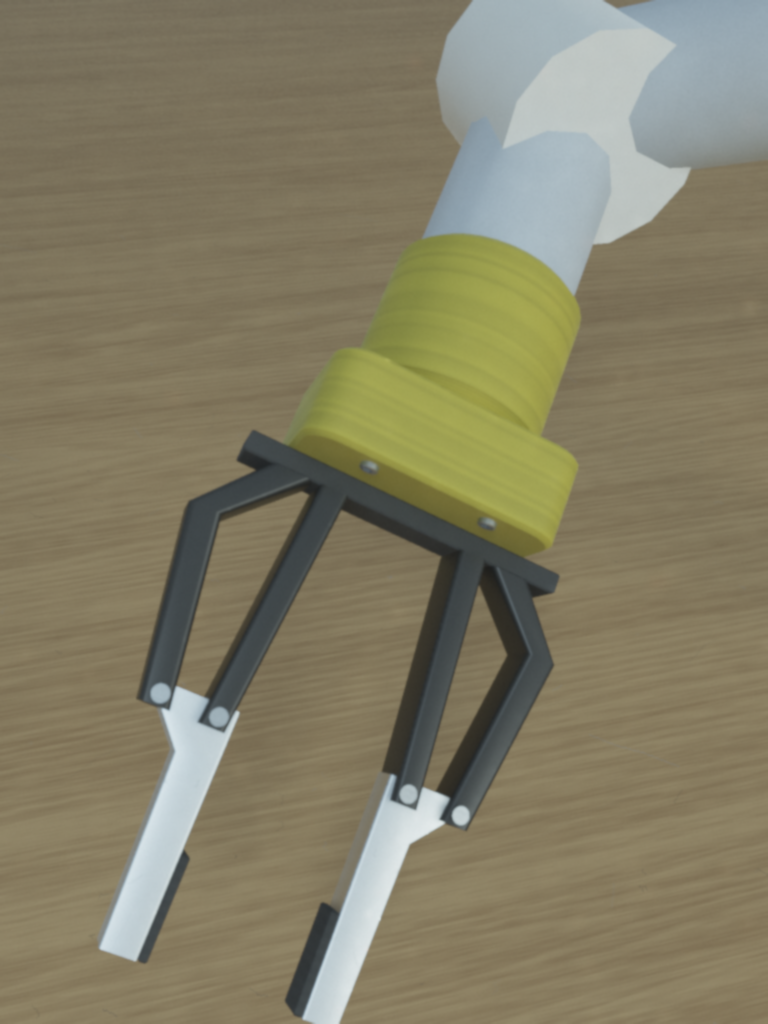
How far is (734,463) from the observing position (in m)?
0.54

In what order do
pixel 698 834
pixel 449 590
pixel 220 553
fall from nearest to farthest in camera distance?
pixel 449 590 → pixel 698 834 → pixel 220 553

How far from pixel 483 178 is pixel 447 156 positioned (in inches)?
26.16

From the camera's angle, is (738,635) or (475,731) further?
(738,635)

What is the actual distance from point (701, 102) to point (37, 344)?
1.578 feet

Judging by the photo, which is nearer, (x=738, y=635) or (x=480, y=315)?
(x=480, y=315)

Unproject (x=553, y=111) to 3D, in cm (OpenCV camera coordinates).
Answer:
(4.7, -11.2, 27.1)

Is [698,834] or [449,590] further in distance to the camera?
[698,834]

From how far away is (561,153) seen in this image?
27.3cm

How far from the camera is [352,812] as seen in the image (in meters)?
0.37

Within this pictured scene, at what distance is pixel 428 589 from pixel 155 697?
0.25 metres

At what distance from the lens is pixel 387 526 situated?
0.868ft

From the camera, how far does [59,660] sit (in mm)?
427

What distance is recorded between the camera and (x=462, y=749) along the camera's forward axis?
26.0 cm

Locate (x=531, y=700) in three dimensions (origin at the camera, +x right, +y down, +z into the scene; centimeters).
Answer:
(3.9, 5.0, 25.7)

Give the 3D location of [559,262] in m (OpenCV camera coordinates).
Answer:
(0.049, -0.070, 0.270)

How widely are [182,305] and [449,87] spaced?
39.5cm

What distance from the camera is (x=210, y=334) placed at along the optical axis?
0.64 metres

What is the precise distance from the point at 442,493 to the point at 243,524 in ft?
0.89

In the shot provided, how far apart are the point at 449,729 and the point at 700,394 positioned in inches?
11.92

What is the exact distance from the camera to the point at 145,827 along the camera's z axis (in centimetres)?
22.5

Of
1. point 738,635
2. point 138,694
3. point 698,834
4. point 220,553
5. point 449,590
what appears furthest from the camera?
point 220,553

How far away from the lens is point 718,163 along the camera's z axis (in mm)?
288
